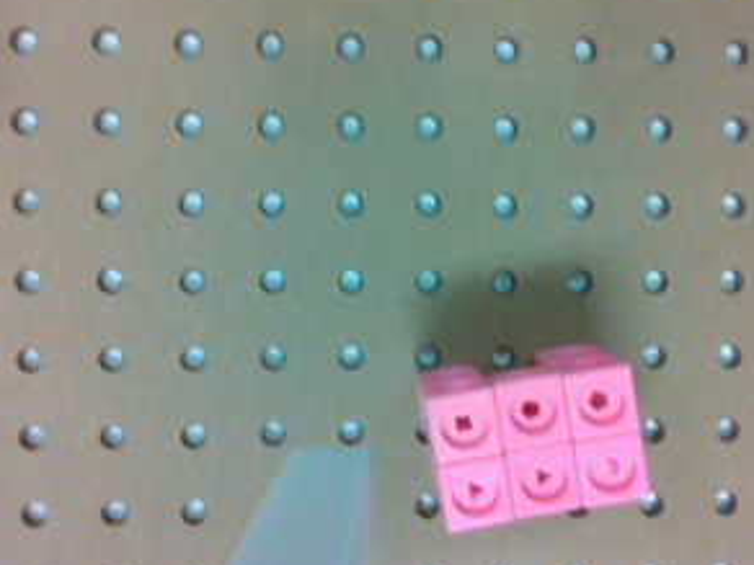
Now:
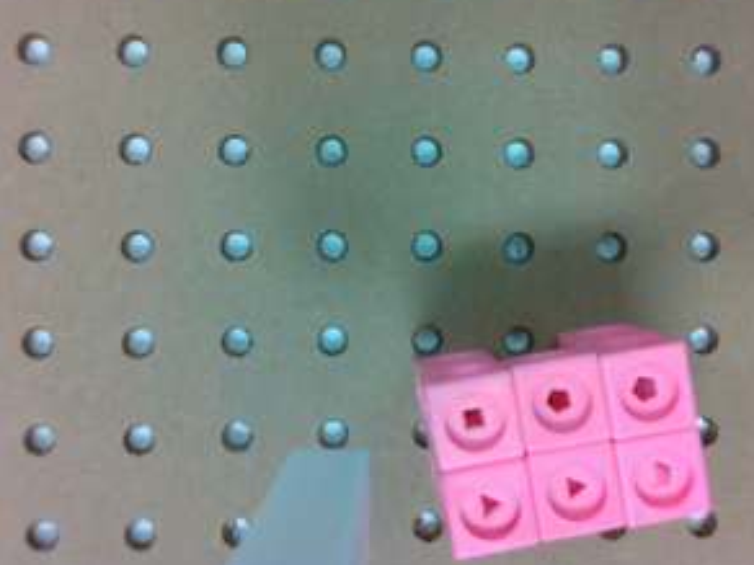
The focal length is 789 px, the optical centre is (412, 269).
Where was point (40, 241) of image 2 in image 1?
[112, 277]
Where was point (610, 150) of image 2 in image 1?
[580, 203]
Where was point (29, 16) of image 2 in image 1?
[103, 96]
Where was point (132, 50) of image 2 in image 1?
[188, 121]
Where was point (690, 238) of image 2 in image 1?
[645, 274]
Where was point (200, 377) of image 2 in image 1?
[243, 387]
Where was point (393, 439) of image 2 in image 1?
[399, 437]
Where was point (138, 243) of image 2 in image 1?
[193, 279]
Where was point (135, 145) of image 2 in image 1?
[191, 199]
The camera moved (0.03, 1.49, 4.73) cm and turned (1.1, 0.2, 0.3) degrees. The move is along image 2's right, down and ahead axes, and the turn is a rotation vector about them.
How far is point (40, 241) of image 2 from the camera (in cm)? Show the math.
In image 1: (112, 277)
Lens distortion: small
With the camera's turn undone = (112, 277) rotated by (-1.1, -0.2, -0.3) degrees = (109, 294)
Parallax in x = 109 - 40 = 69 px
Pixels from centre = 109 - 412 = -303 px
Depth = (focal length · move right - pixels from centre · move ahead) / parallax = (789 · 0.03 - (-303) · 4.73) / 69 = (23.67 - (-1433.19)) / 69 = 1456.86 / 69 = 21.1 cm
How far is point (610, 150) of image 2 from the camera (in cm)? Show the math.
In image 1: (580, 203)
Lens distortion: small
With the camera's turn undone = (580, 203) rotated by (-1.1, -0.2, -0.3) degrees = (577, 217)
Parallax in y = 217 - 150 = 67 px
Pixels from centre = 217 - 269 = -52 px
Depth = (focal length · move down - pixels from centre · move ahead) / parallax = (789 · 1.49 - (-52) · 4.73) / 67 = (1175.61 - (-245.96)) / 67 = 1421.57 / 67 = 21.2 cm
